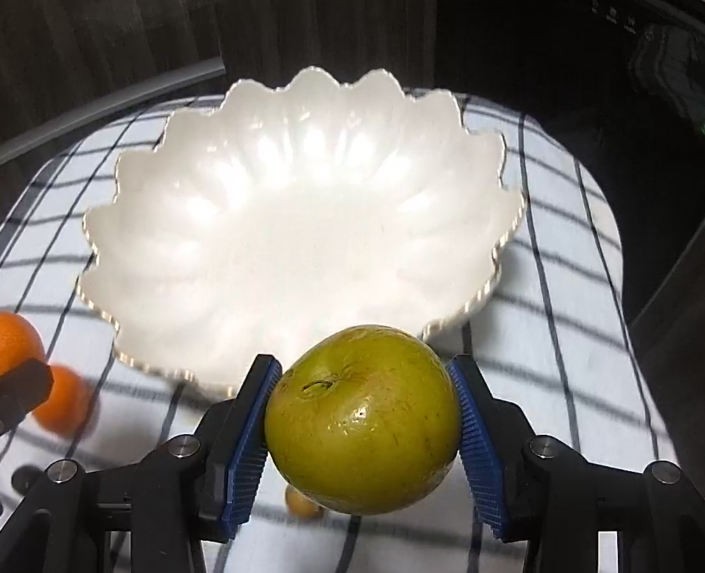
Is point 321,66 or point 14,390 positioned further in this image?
point 321,66

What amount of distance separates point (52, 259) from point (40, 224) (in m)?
0.064

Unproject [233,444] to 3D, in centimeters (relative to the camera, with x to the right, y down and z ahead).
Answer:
(-2.3, 3.1, 7.8)

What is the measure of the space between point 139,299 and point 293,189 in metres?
0.152

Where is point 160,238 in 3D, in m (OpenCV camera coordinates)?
(-0.145, -0.034, 0.300)

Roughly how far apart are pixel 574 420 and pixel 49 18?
0.823 metres

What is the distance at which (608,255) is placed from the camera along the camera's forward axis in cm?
28.1

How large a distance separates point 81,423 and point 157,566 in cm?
24.6

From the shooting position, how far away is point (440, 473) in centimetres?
8.9

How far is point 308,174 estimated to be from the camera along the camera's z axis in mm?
348

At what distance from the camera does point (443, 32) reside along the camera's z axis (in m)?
0.684

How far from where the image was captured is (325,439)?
3.23 inches

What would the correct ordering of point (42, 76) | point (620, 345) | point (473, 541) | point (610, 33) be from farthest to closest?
1. point (42, 76)
2. point (610, 33)
3. point (620, 345)
4. point (473, 541)

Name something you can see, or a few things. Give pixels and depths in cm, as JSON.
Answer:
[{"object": "green apple", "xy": [362, 420], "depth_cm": 8.2}]

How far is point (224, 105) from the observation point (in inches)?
13.17

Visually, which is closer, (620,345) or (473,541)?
(473,541)

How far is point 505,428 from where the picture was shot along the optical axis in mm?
81

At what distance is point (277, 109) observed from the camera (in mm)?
344
